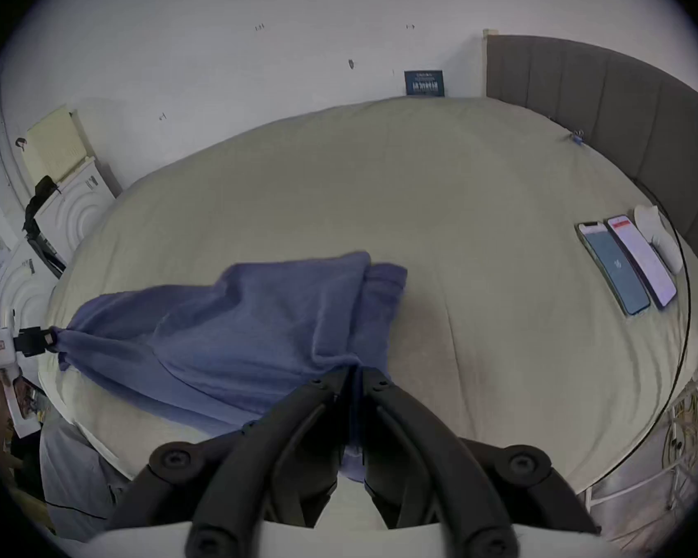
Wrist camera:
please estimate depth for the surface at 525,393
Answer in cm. 13.3 cm.
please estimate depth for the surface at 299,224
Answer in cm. 28.6 cm.
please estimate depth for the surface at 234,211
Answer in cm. 34.2 cm.
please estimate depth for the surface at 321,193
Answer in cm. 32.2 cm.
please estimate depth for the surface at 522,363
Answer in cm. 14.7 cm.
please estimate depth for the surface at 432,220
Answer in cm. 25.1 cm.
